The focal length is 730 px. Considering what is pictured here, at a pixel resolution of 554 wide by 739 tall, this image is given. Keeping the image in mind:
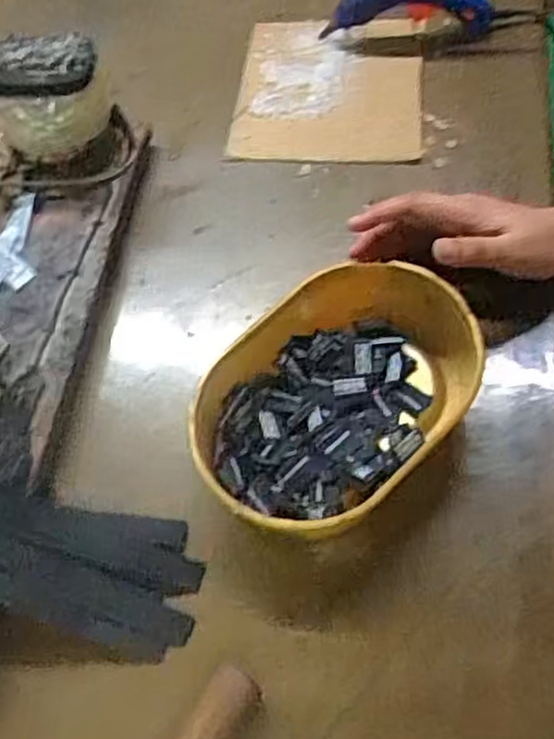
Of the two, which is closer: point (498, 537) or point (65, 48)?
point (498, 537)

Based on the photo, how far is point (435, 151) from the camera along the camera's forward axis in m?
0.589

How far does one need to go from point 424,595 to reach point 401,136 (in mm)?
360

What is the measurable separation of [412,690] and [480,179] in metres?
0.374

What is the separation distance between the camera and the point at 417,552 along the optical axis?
451mm

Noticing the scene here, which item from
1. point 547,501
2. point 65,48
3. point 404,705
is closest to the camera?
point 404,705

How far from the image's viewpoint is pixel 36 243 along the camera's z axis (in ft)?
1.802

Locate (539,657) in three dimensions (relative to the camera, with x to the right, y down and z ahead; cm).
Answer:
(14.0, 15.4, 41.1)

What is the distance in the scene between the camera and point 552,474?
46.1 centimetres

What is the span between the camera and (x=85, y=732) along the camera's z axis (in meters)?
0.416

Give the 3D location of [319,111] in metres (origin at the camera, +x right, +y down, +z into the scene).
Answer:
(0.036, -0.221, 0.619)

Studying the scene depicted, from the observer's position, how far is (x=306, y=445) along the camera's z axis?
1.511 ft

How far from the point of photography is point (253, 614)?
17.20 inches

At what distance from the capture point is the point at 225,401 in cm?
47.2

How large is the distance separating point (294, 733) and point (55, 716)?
136 mm

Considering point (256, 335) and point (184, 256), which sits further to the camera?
point (184, 256)

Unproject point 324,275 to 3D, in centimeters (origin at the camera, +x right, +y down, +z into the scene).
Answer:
(3.0, -6.2, 47.6)

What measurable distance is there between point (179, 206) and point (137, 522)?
10.40 inches

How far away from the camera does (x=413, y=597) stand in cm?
43.7

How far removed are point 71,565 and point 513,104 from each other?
48.1 cm

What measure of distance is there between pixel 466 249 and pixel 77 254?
0.282m

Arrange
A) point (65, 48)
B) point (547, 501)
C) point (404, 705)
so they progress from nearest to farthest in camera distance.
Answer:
point (404, 705), point (547, 501), point (65, 48)
